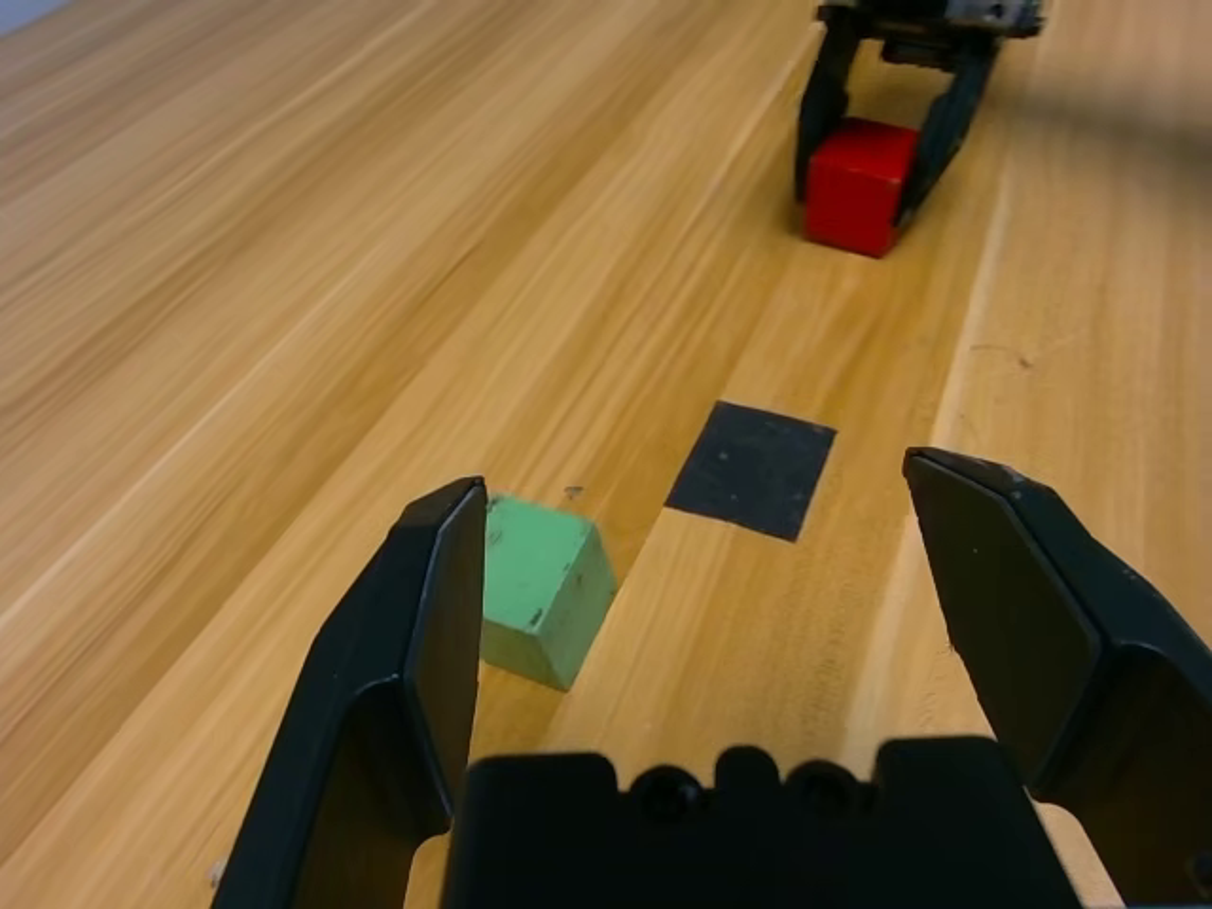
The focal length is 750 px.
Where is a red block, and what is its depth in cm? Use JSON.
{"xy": [860, 165], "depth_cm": 31.0}
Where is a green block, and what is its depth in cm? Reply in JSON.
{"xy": [550, 578], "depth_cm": 20.9}
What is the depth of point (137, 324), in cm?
37.6
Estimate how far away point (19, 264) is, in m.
0.42
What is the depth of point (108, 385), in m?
0.35
